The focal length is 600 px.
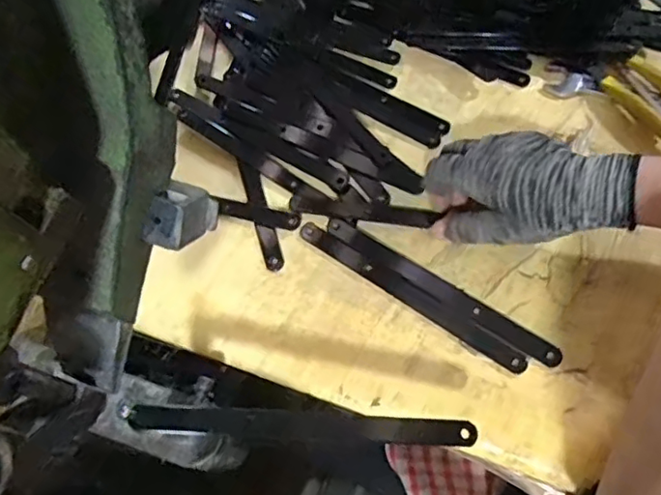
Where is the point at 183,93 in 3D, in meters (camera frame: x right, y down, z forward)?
(-0.142, -0.149, 0.576)

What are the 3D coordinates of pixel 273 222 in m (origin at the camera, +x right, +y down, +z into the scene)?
(-0.048, -0.021, 0.500)

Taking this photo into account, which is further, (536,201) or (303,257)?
(303,257)

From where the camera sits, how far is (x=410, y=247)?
48.3 centimetres

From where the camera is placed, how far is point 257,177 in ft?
1.715

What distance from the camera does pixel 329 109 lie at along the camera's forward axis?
54.0cm

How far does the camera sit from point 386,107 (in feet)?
1.803

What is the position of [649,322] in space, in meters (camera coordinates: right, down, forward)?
(0.226, 0.053, 0.423)

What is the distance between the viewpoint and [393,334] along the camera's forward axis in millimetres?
451

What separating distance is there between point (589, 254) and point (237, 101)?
338mm

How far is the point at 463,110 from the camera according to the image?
1.774ft

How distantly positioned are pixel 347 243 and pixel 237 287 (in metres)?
0.096

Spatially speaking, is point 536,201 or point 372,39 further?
point 372,39

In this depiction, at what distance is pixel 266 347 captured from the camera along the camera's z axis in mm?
453

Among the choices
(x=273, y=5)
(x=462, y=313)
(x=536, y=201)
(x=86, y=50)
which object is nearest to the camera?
(x=86, y=50)

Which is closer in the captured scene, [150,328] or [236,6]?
[150,328]

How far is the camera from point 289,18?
2.010ft

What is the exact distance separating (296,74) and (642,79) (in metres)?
0.310

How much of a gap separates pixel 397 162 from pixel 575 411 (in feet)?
0.788

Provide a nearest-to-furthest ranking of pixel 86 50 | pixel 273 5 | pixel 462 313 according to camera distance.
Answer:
1. pixel 86 50
2. pixel 462 313
3. pixel 273 5

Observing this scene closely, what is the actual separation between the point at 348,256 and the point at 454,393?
134 millimetres

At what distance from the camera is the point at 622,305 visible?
43.2 cm
